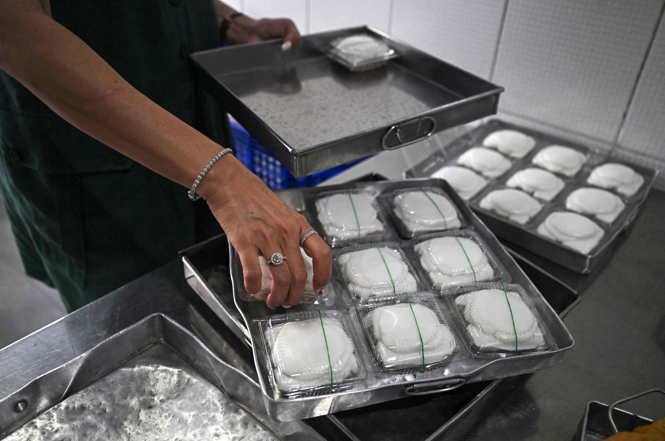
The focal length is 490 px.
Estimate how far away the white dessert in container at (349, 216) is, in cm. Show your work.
Edge pixels: (317, 218), (375, 202)
Real size ≈ 14.2 cm
Size in pixels = √((375 - 317)² + (218 - 202)²) = 60 px
Depth = focal length · real size / size in pixels = 490 · 14.2 / 60 = 116.0 cm
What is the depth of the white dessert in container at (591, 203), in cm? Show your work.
Edge pixels: (570, 194), (620, 212)
Real size ≈ 14.8 cm
Size in pixels = √((620 - 570)² + (212 - 194)²) = 53 px
Depth = focal length · real size / size in pixels = 490 · 14.8 / 53 = 136.8 cm
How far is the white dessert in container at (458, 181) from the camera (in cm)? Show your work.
Edge pixels: (442, 167), (478, 192)
Real size ≈ 12.9 cm
Size in pixels = √((478 - 442)² + (192 - 167)²) = 44 px
Depth = focal length · real size / size in pixels = 490 · 12.9 / 44 = 143.7 cm
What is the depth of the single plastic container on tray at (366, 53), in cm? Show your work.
Edge pixels: (330, 59), (389, 46)
Real size ≈ 18.0 cm
Size in pixels = √((389 - 330)² + (59 - 46)²) = 60 px
Depth = focal length · real size / size in pixels = 490 · 18.0 / 60 = 147.0 cm
